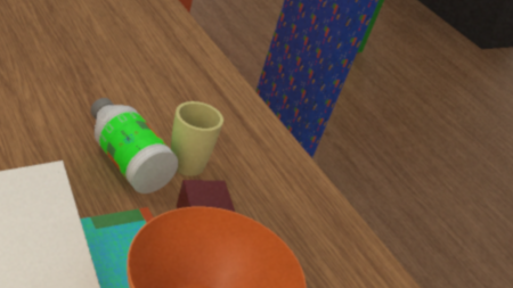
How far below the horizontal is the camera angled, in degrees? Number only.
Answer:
35
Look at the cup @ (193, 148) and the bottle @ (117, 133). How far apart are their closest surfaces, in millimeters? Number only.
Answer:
14
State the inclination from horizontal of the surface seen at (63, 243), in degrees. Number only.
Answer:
31
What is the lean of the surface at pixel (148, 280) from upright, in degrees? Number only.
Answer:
34
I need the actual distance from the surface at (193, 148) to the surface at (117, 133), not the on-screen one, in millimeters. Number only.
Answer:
90
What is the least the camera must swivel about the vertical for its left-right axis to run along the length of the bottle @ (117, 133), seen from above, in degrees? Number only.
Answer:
52
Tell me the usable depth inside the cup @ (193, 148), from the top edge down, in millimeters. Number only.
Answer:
74
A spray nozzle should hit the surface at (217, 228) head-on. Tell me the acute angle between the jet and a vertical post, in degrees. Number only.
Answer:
71
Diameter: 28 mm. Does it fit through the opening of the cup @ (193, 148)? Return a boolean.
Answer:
True
